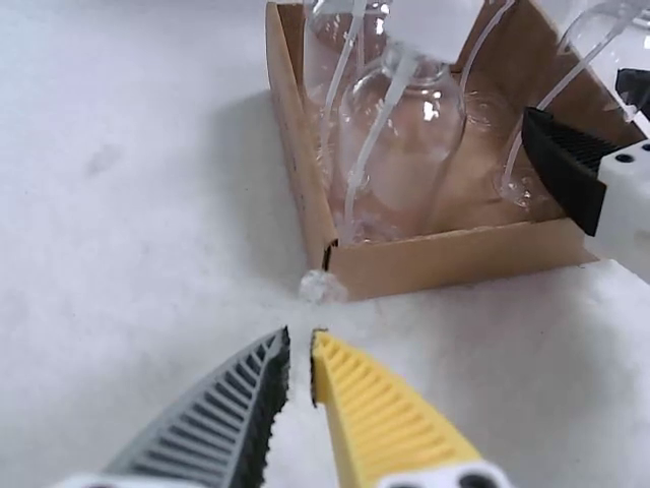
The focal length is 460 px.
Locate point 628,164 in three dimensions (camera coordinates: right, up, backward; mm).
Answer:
(96, 26, -145)

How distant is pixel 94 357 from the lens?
185 mm

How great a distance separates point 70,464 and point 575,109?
0.269 metres

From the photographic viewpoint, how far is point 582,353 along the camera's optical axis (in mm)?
197

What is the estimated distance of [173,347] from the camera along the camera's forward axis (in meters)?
0.189

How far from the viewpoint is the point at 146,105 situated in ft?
0.884

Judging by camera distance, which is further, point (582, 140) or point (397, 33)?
point (582, 140)

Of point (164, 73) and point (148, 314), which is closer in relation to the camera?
point (148, 314)

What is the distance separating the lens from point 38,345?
0.610ft

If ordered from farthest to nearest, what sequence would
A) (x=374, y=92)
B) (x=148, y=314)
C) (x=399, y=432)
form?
(x=148, y=314) > (x=374, y=92) > (x=399, y=432)

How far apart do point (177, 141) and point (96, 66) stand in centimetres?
8.6

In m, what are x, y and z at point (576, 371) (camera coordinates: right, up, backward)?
(0.105, -0.053, -0.192)

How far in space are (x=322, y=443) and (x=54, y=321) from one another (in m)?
0.121

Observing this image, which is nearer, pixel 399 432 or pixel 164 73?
pixel 399 432

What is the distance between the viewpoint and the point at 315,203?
0.555 ft

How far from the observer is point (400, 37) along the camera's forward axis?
0.402 feet

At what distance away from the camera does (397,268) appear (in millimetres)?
185

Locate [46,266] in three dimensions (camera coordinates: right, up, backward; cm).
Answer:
(-12.5, -0.9, -20.6)

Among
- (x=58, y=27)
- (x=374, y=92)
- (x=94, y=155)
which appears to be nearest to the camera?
(x=374, y=92)

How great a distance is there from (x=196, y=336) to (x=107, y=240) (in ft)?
0.221

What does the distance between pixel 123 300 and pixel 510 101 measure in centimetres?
23.8

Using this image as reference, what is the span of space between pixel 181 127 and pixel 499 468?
22.8 centimetres

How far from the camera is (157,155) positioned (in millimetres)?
248
